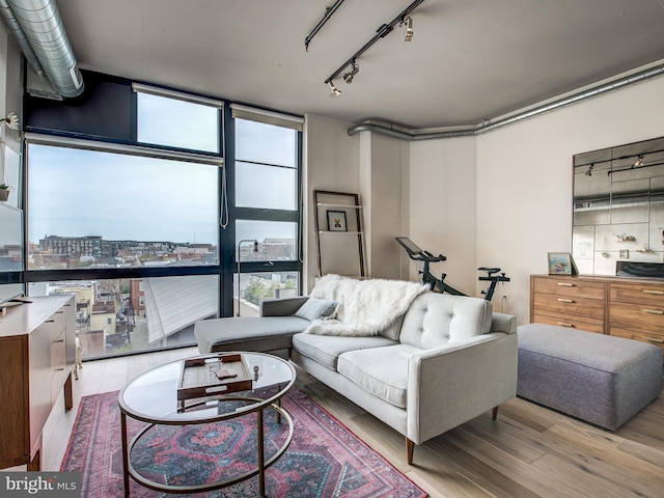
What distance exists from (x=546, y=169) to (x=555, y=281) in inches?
55.6

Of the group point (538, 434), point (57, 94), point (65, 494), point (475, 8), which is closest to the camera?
point (65, 494)

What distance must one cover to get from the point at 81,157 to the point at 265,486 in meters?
3.46

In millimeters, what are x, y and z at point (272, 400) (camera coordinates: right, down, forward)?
(-270, 689, 1556)

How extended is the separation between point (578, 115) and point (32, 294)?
5744mm

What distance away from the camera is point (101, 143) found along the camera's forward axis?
3.42 metres

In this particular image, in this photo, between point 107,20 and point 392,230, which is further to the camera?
point 392,230

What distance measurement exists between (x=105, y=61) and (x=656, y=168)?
519 cm

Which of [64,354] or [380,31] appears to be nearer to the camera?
[64,354]

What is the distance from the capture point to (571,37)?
9.19 ft

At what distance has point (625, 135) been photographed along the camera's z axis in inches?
132

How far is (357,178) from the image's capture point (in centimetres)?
486

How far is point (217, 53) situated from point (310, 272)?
8.47ft

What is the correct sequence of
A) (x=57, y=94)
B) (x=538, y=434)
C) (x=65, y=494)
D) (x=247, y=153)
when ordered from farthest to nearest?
(x=247, y=153) → (x=57, y=94) → (x=538, y=434) → (x=65, y=494)

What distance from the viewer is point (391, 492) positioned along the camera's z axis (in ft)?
5.19

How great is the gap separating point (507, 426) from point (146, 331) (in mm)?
3482

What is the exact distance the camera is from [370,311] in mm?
2885

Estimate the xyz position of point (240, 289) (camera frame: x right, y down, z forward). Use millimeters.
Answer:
(-1083, 483, 4051)

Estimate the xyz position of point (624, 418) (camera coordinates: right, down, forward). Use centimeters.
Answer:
(183, 107, 216)

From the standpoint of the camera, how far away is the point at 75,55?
3076 millimetres

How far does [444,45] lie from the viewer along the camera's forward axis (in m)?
2.94

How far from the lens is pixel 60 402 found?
8.23 ft
